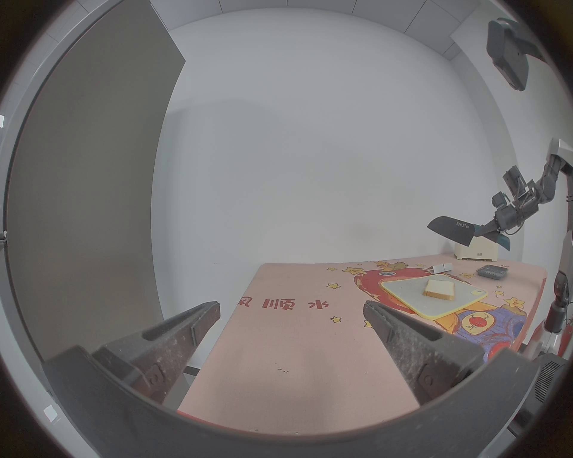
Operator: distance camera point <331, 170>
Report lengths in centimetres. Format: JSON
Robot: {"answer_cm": 62.7}
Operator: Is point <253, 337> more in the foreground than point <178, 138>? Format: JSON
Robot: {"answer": true}
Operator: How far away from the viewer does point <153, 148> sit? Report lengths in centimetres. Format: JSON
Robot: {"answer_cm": 39.7}
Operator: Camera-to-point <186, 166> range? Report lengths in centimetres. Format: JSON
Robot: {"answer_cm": 61.8}
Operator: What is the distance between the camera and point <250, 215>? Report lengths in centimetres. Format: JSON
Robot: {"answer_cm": 62.6}
